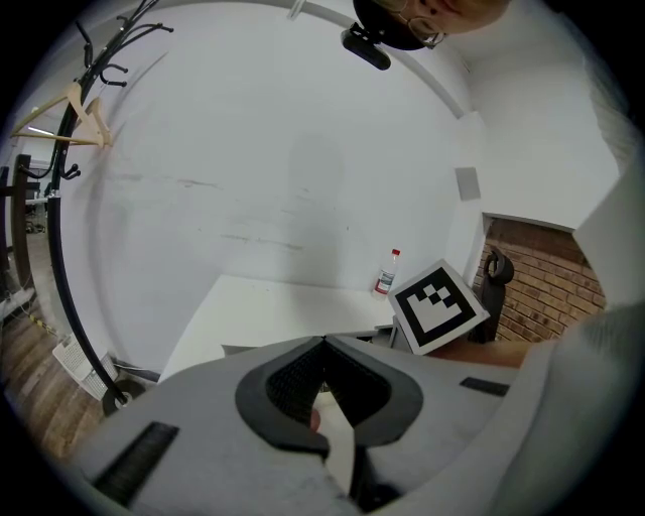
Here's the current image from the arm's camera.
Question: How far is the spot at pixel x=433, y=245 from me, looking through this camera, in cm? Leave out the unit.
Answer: 84.5

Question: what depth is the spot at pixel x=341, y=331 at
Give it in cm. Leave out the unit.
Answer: 39.2

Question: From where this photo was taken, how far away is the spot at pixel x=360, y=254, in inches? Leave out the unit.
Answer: 26.2

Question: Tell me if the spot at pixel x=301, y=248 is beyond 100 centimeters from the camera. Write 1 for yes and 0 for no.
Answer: 0

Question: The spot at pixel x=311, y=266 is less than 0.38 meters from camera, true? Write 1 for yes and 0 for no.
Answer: 0

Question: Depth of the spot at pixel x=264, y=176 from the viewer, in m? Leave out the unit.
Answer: 0.464

